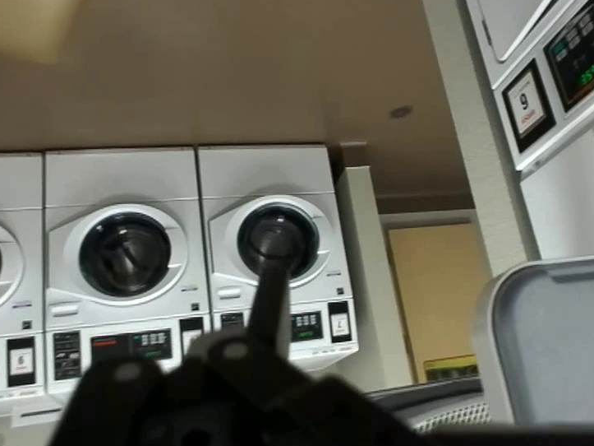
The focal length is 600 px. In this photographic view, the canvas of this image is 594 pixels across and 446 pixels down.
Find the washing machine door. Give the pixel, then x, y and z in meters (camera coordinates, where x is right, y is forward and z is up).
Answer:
(564, 348), at (0.084, 0.183, -0.039)

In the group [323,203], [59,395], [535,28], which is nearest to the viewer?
[535,28]

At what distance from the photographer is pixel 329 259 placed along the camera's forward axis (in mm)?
3357

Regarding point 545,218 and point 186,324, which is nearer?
point 545,218

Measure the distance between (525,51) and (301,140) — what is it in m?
2.517

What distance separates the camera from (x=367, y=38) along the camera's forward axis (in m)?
2.696

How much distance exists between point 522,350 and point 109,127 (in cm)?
330.0

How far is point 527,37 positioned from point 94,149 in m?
2.866

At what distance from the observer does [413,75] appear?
3.001 m

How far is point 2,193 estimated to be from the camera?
338.0cm

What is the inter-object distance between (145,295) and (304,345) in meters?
0.854

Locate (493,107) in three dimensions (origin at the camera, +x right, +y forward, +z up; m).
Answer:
(0.409, 1.230, 0.241)

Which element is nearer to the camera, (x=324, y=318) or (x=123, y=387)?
(x=123, y=387)

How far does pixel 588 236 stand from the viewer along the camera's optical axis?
97.0 cm

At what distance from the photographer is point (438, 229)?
12.806ft

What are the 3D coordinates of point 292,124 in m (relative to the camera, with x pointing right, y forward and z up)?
(-0.024, 3.408, 0.554)

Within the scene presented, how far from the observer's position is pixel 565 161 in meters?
1.015

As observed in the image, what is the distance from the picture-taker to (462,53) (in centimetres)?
133.8
